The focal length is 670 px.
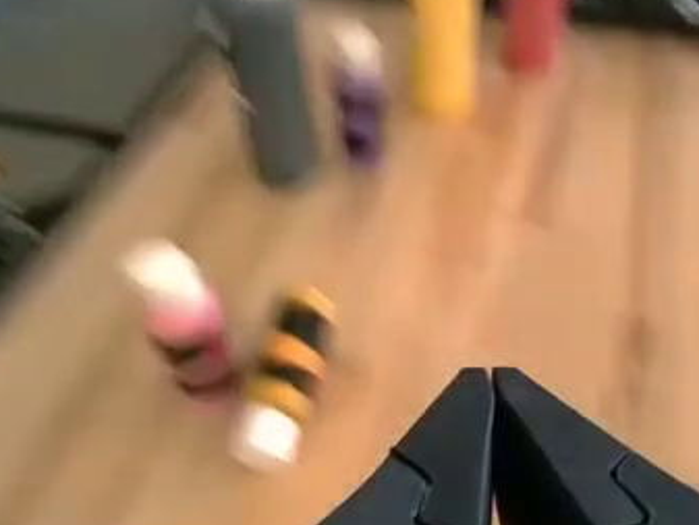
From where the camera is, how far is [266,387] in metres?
0.348

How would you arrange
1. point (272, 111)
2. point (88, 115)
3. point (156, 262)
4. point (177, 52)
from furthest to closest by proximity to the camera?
point (177, 52) > point (88, 115) > point (272, 111) > point (156, 262)

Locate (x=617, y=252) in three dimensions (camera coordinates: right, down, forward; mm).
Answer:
(178, -7, 427)

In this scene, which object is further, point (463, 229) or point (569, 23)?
point (569, 23)

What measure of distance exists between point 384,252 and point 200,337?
0.500 ft

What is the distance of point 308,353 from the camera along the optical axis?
0.360 m

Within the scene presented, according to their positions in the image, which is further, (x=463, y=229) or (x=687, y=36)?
(x=687, y=36)

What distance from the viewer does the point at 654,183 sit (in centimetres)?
46.9

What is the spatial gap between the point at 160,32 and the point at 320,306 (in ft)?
1.313

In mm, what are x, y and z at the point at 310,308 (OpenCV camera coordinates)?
(-20, 25, 375)

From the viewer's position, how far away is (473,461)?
0.071 meters

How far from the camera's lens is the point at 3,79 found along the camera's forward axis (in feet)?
2.038

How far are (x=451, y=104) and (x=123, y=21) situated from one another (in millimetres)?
343

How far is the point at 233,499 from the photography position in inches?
13.35

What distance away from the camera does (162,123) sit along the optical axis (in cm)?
55.9

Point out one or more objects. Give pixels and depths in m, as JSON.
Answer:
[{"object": "small pink bottle", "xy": [177, 314], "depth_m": 0.323}]

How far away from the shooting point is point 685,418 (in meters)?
0.341

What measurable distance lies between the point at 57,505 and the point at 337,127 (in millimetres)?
328
